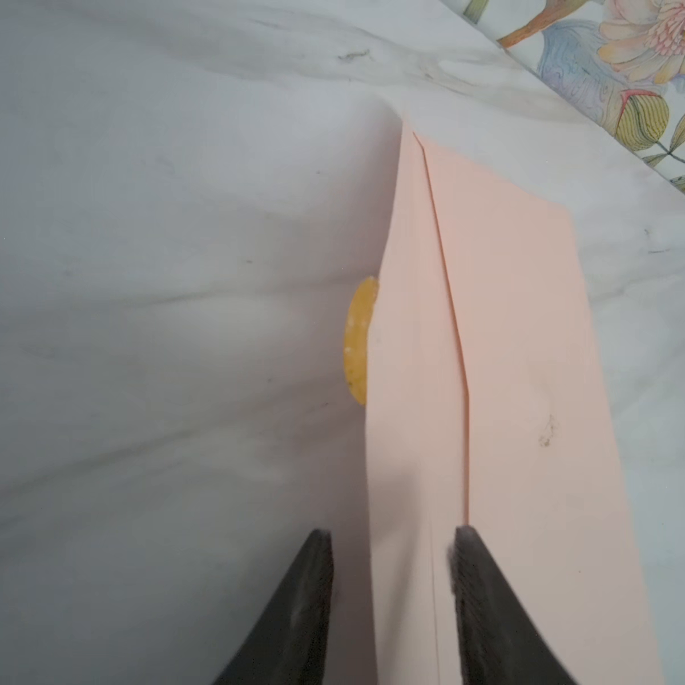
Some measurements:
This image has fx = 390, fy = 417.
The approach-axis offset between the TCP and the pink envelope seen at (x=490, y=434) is five centimetres.
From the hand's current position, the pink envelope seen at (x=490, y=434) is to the right.
